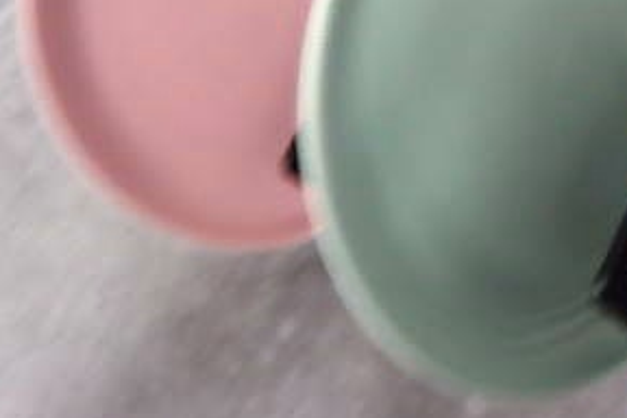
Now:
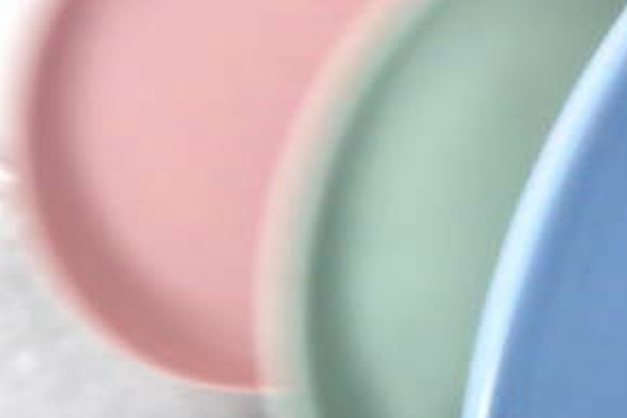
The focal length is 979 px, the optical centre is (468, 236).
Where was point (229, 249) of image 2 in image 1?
[193, 120]
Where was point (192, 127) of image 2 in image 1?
out of view
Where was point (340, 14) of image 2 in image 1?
out of view
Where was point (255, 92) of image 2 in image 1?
out of view
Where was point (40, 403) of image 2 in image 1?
out of view
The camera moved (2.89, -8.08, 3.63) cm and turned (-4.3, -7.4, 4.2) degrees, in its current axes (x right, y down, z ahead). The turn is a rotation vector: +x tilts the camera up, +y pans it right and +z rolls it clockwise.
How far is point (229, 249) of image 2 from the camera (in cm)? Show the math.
In image 1: (193, 120)
Lens distortion: small
Without the rotation = (193, 120) rotated by (4.3, 7.4, -4.2) degrees = (313, 65)
Shift in y = 65 - 249 = -184 px
Pixels from centre = 65 - 236 = -171 px
Depth = (focal length * move down - pixels from centre * move ahead) / shift = (979 * (-8.08) - (-171) * 3.63) / (-184) = (-7910.32 - (-620.73)) / (-184) = -7289.59 / (-184) = 39.6 cm
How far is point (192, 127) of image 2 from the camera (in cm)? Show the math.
In image 1: out of view, so can't triangulate
Depth: about 37.8 cm
